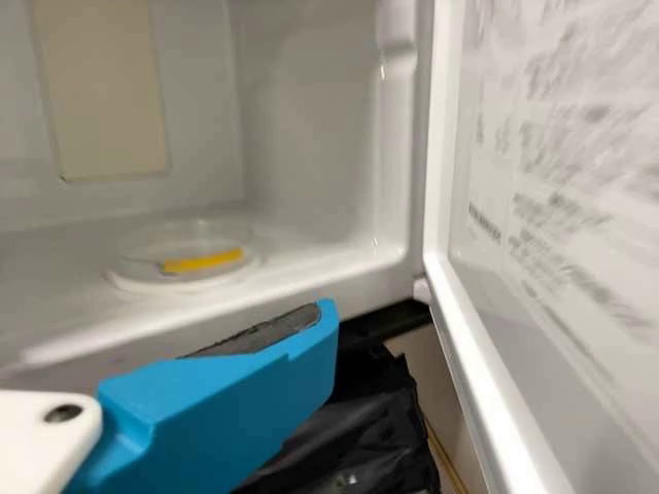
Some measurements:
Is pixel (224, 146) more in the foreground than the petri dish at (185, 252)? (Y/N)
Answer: N
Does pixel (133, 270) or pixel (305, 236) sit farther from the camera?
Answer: It's pixel (305, 236).
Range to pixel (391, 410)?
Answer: Its depth is about 11.8 inches.
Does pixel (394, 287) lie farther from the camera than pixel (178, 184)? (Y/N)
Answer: N
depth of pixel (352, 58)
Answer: 13.6 inches from the camera.
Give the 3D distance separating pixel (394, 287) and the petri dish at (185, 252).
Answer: They're about 6.9 inches apart.
